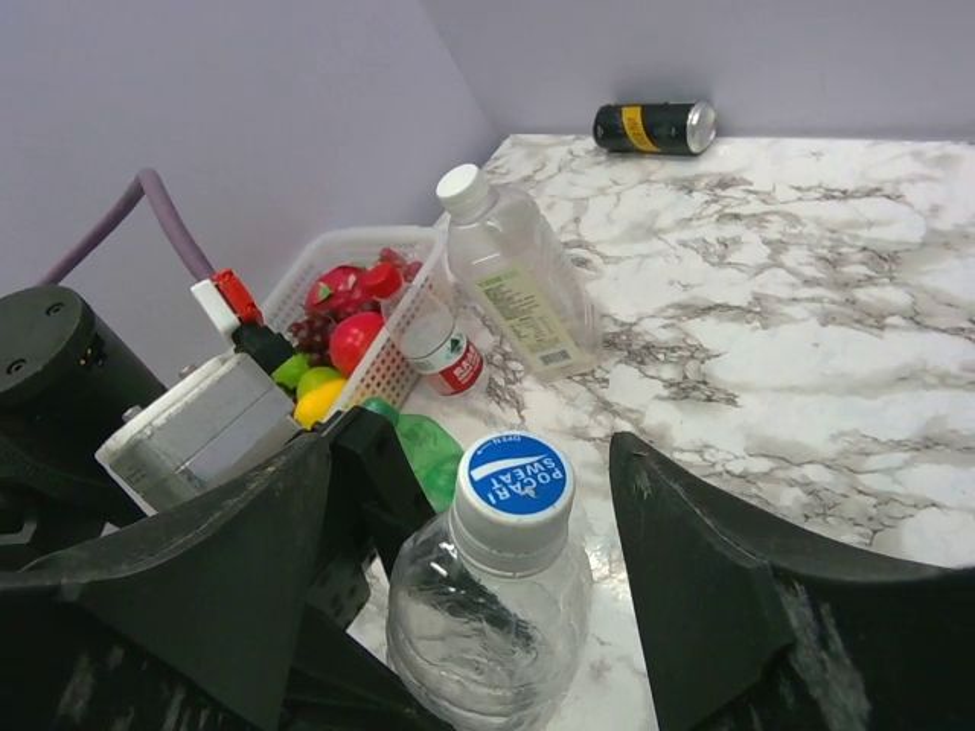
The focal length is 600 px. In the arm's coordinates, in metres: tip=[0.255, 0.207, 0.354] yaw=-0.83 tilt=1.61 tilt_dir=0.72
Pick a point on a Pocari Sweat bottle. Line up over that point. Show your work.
Pocari Sweat bottle: at (492, 579)
Where the gripper would land: (481, 462)
Error right in the picture: about -0.010 m
Error up in the picture: about -0.019 m
Picture right, in the arm's axes = (cos(yaw), sin(yaw)) = (cos(-0.83), sin(-0.83)) = (0.675, -0.738)
Picture up, in the arm's axes = (-sin(yaw), cos(yaw)) = (0.738, 0.675)
Move = error right * picture right + error up * picture up = -0.010 * (0.675, -0.738) + (-0.019) * (0.738, 0.675) = (-0.021, -0.005) m
New position = tip + move = (0.255, 0.207) + (-0.021, -0.005) = (0.234, 0.202) m
Distance to move = sqrt((-0.021)^2 + (-0.005)^2) = 0.022 m
Lined up to begin with (within 0.02 m)? 0.022 >= 0.02, so no
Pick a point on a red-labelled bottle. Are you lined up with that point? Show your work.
Red-labelled bottle: at (424, 331)
Where the gripper would land: (481, 462)
Error right in the picture: about -0.178 m
Error up in the picture: about 0.332 m
Picture right, in the arm's axes = (cos(yaw), sin(yaw)) = (cos(-0.83), sin(-0.83)) = (0.675, -0.738)
Picture up, in the arm's axes = (-sin(yaw), cos(yaw)) = (0.738, 0.675)
Move = error right * picture right + error up * picture up = -0.178 * (0.675, -0.738) + 0.332 * (0.738, 0.675) = (0.125, 0.355) m
New position = tip + move = (0.255, 0.207) + (0.125, 0.355) = (0.380, 0.562) m
Distance to move = sqrt(0.125^2 + 0.355^2) = 0.376 m
Lined up (within 0.02 m)? 0.376 >= 0.02, so no
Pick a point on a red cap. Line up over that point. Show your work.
Red cap: at (384, 280)
Where the gripper would land: (481, 462)
Error right in the picture: about -0.180 m
Error up in the picture: about 0.339 m
Picture right, in the arm's axes = (cos(yaw), sin(yaw)) = (cos(-0.83), sin(-0.83)) = (0.675, -0.738)
Picture up, in the arm's axes = (-sin(yaw), cos(yaw)) = (0.738, 0.675)
Move = error right * picture right + error up * picture up = -0.180 * (0.675, -0.738) + 0.339 * (0.738, 0.675) = (0.129, 0.362) m
New position = tip + move = (0.255, 0.207) + (0.129, 0.362) = (0.384, 0.569) m
Distance to move = sqrt(0.129^2 + 0.362^2) = 0.384 m
Lined up to begin with (within 0.02 m)? 0.384 >= 0.02, so no
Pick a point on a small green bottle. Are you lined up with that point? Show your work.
Small green bottle: at (434, 453)
Where the gripper would land: (481, 462)
Error right in the picture: about -0.170 m
Error up in the picture: about 0.201 m
Picture right, in the arm's axes = (cos(yaw), sin(yaw)) = (cos(-0.83), sin(-0.83)) = (0.675, -0.738)
Picture up, in the arm's axes = (-sin(yaw), cos(yaw)) = (0.738, 0.675)
Move = error right * picture right + error up * picture up = -0.170 * (0.675, -0.738) + 0.201 * (0.738, 0.675) = (0.034, 0.261) m
New position = tip + move = (0.255, 0.207) + (0.034, 0.261) = (0.289, 0.468) m
Distance to move = sqrt(0.034^2 + 0.261^2) = 0.263 m
Lined up (within 0.02 m)? 0.263 >= 0.02, so no
